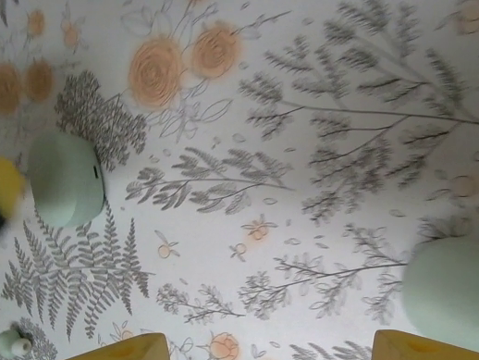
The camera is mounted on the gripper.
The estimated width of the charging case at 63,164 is 43mm.
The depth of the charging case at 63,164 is 216mm.
